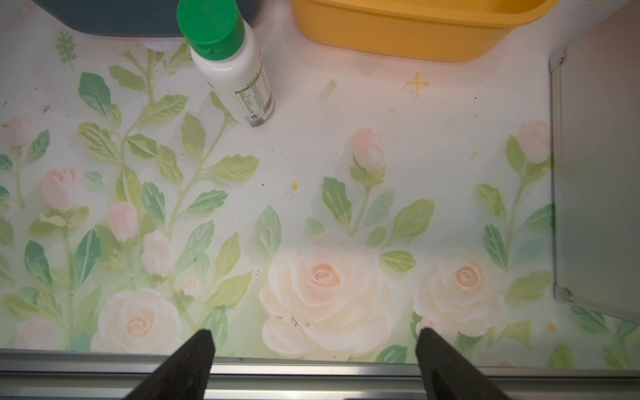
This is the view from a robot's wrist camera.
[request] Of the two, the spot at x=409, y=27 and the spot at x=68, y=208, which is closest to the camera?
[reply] The spot at x=409, y=27
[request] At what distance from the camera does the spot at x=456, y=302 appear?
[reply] Approx. 23.1 centimeters
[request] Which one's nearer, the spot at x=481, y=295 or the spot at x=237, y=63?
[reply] The spot at x=237, y=63
